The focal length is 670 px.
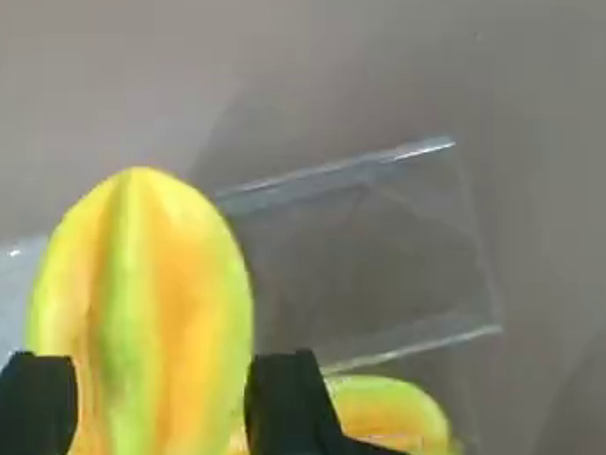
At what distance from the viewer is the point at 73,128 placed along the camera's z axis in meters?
0.393

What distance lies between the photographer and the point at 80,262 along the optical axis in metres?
0.201

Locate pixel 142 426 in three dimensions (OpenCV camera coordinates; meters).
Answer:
(-0.048, 0.059, 0.198)

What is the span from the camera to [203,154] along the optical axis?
15.97 inches

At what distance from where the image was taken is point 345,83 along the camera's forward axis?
1.374 ft

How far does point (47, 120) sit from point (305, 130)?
15.9cm

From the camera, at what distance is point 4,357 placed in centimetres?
24.5

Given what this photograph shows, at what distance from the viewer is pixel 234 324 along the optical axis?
0.703 ft

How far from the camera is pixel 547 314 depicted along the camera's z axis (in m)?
0.438

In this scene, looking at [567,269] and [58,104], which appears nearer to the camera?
[58,104]

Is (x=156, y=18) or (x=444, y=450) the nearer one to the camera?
(x=444, y=450)

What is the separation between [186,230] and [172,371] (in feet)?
0.141

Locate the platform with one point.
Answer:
[378, 249]

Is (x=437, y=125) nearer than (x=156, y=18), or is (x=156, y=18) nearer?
(x=156, y=18)

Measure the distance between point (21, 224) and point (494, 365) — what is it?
0.299m

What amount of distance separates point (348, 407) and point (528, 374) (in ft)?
0.659

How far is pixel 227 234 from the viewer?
219mm

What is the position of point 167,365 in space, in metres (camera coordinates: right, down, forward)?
(-0.041, 0.042, 0.203)
